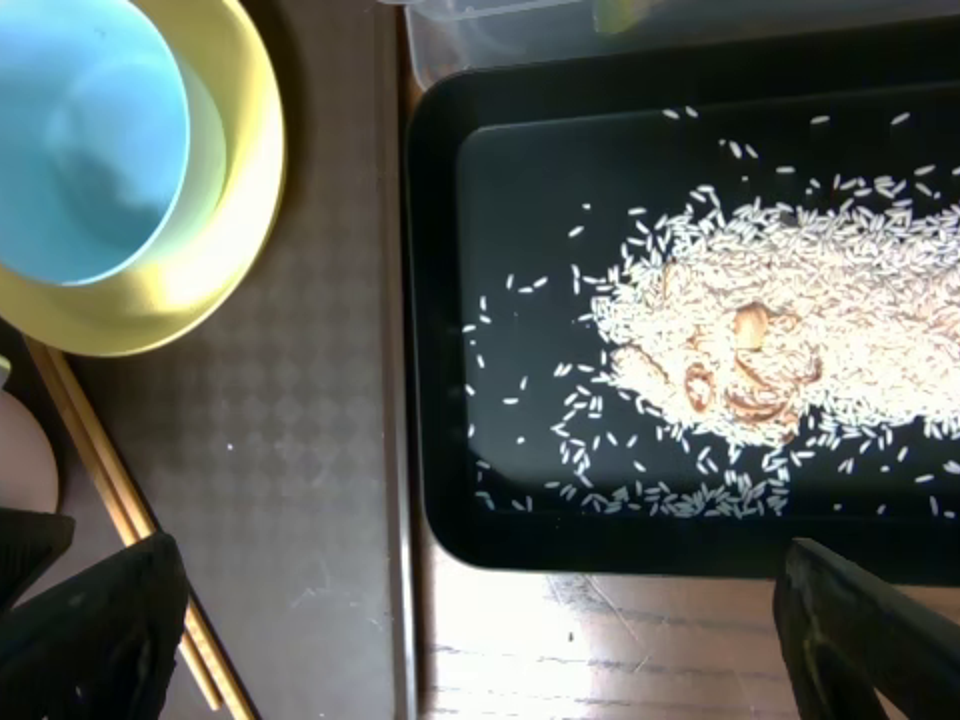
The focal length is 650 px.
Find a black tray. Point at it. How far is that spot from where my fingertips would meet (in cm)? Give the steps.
Where the fingertips would meet: at (470, 595), depth ≈ 9.5 cm
Black tray: at (543, 139), depth ≈ 26.9 cm
Ahead = object depth − fingertip depth = 26.9 − 9.5 = 17.4 cm
Right of the fingertips ≈ 3.0 cm
Down from the fingertips ≈ -12.5 cm
Total distance = √(ahead² + right² + down²) = √(17.4² + 3.0² + (-12.5)²) = 21.6 cm
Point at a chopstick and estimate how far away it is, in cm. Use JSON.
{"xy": [129, 513], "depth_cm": 32.3}
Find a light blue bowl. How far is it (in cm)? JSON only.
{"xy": [63, 97], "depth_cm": 30.4}
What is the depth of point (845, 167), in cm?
24.7
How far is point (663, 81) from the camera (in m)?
0.244
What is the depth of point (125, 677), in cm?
8.5
